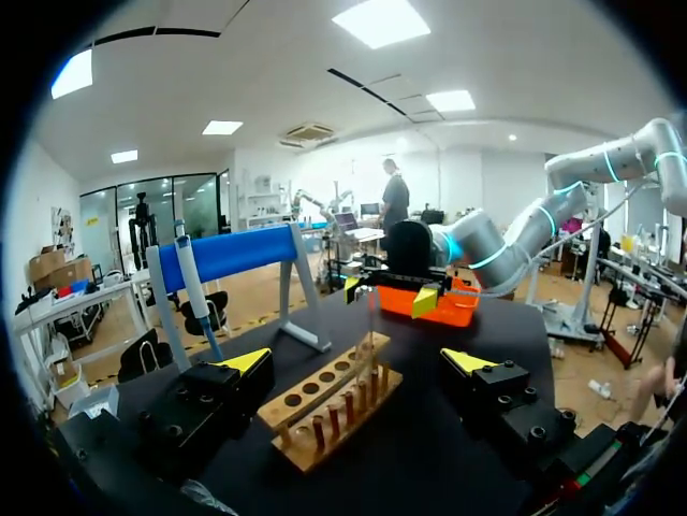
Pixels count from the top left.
> please estimate depth for the spot at (374, 148)
A rough figure will do. Spell it out.
sixteen feet
> The spot at (352, 420) is how far from the camera? A rough figure will do. Spell it out.
one foot
> what is distance of the spot at (333, 80) to the camera
A rough figure will do. Spell it out.
six feet
> Compute the depth of the spot at (451, 129) in camera coordinates. A rough figure will do. Spell it out.
eleven feet
